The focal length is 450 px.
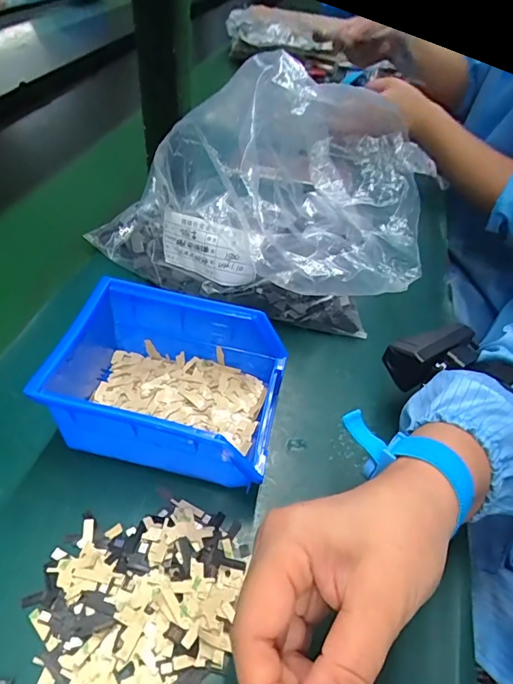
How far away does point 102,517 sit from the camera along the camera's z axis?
0.903 feet

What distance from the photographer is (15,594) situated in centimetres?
24.2

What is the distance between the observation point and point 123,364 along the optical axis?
1.142ft

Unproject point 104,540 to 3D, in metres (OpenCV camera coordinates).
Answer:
(-0.089, 0.117, 0.265)

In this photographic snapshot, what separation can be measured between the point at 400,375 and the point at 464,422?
3.12 inches

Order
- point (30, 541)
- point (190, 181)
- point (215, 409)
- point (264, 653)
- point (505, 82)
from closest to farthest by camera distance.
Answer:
point (264, 653) < point (30, 541) < point (215, 409) < point (190, 181) < point (505, 82)

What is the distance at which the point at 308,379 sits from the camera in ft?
1.221

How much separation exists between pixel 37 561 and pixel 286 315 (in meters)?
0.255

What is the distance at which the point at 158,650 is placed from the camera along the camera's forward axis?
0.751ft

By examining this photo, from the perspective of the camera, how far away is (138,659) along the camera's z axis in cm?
22.7

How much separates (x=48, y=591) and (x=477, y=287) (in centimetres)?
68.0

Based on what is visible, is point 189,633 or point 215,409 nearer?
point 189,633

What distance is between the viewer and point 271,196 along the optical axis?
0.362 metres

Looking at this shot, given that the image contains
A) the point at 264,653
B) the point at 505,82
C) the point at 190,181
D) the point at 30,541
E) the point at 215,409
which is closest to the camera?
the point at 264,653

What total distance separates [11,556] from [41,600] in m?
0.032

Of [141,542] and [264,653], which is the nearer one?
[264,653]

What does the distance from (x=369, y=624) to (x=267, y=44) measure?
3.588 ft

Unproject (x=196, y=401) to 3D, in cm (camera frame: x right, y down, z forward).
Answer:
(-4.3, 4.2, 32.2)

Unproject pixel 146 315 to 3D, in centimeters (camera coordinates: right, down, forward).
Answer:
(-8.0, -1.9, 33.0)

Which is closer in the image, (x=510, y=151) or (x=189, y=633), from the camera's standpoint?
(x=189, y=633)

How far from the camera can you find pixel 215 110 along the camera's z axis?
35.2 cm

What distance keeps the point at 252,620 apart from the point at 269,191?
29.2 cm

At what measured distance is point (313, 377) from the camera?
376mm
